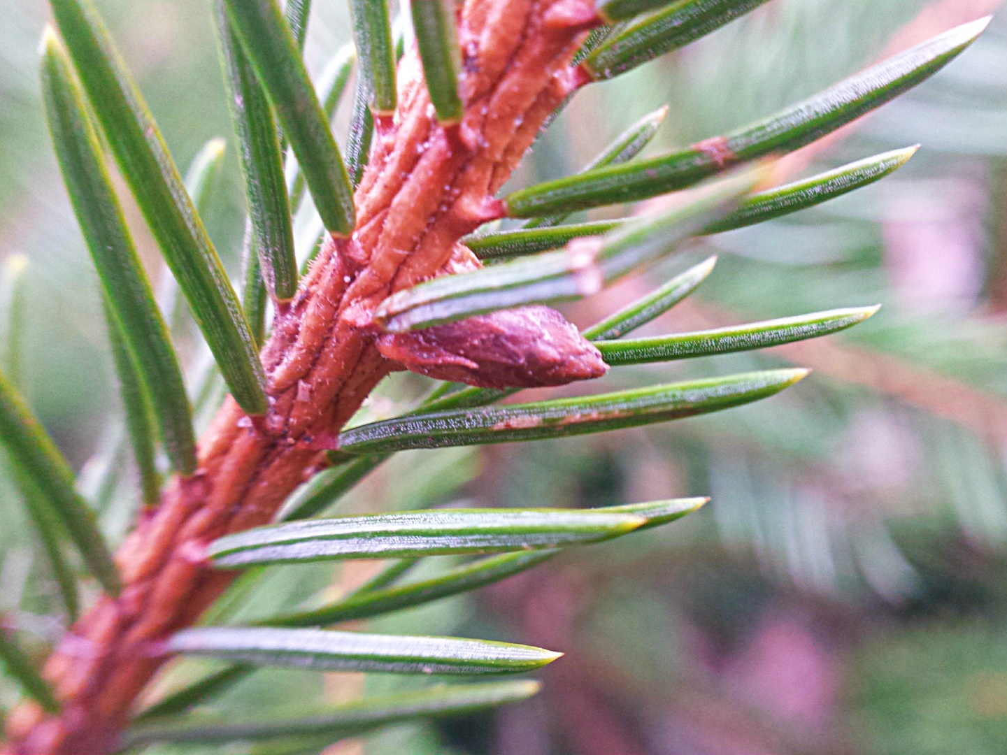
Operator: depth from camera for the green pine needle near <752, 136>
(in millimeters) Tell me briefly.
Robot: In this image, the depth of the green pine needle near <752, 136> is roughly 29 mm.
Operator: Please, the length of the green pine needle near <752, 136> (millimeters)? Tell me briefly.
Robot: The overall length of the green pine needle near <752, 136> works out to 16 mm.
